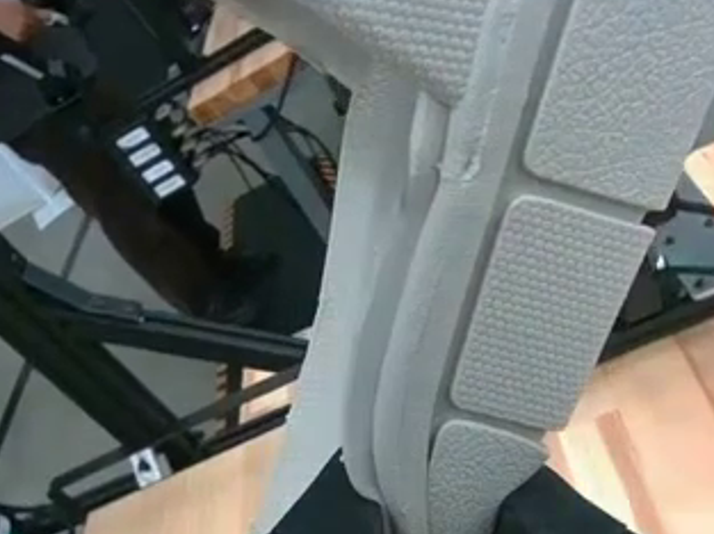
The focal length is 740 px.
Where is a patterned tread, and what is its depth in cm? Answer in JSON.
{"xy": [560, 325], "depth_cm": 8.1}
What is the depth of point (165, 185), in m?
1.648
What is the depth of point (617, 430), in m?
0.495
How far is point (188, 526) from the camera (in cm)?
41.1
